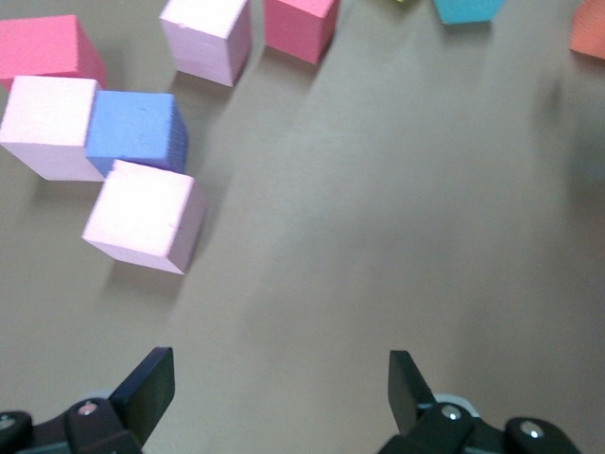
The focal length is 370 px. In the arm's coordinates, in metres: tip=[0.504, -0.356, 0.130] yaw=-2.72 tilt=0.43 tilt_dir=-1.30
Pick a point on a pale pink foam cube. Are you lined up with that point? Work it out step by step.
Pale pink foam cube: pixel (209, 32)
Spot straight below the gripper: (282, 364)
Offset right in the picture ≈ -0.064 m
Offset up in the picture ≈ 0.266 m
Picture right, in the arm's axes = (cos(yaw), sin(yaw)) = (cos(-2.72), sin(-2.72)) = (-0.912, -0.409)
Picture up, in the arm's axes = (-sin(yaw), cos(yaw)) = (0.409, -0.912)
Move = offset right * picture right + offset up * picture up = -0.064 * (-0.912, -0.409) + 0.266 * (0.409, -0.912) = (0.167, -0.216) m
Target = tip + move = (0.504, -0.356) + (0.167, -0.216) = (0.671, -0.572) m
Distance to move = sqrt(0.167^2 + (-0.216)^2) = 0.273 m
Lined up (within 0.02 m)? 0.273 >= 0.02, so no
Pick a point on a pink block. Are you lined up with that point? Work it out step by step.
Pink block: pixel (146, 218)
Spot straight below the gripper: (282, 364)
Offset right in the picture ≈ -0.097 m
Offset up in the picture ≈ 0.101 m
Picture right, in the arm's axes = (cos(yaw), sin(yaw)) = (cos(-2.72), sin(-2.72)) = (-0.912, -0.409)
Picture up, in the arm's axes = (-sin(yaw), cos(yaw)) = (0.409, -0.912)
Move = offset right * picture right + offset up * picture up = -0.097 * (-0.912, -0.409) + 0.101 * (0.409, -0.912) = (0.130, -0.052) m
Target = tip + move = (0.504, -0.356) + (0.130, -0.052) = (0.634, -0.408) m
Distance to move = sqrt(0.130^2 + (-0.052)^2) = 0.140 m
Lined up (within 0.02 m)? 0.140 >= 0.02, so no
